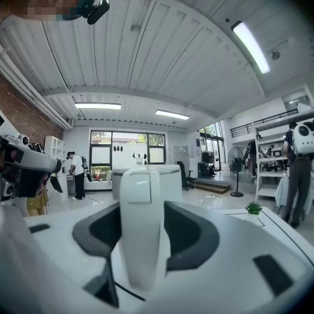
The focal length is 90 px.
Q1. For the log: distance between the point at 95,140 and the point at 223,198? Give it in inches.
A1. 194.7 in

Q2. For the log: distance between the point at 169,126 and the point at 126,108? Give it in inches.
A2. 91.3 in

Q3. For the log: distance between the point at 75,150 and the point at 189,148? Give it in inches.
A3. 203.7 in

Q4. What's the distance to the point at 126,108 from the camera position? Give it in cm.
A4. 268.9 cm

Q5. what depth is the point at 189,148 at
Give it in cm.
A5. 460.7 cm

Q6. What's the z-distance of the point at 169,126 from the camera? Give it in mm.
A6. 4367 mm

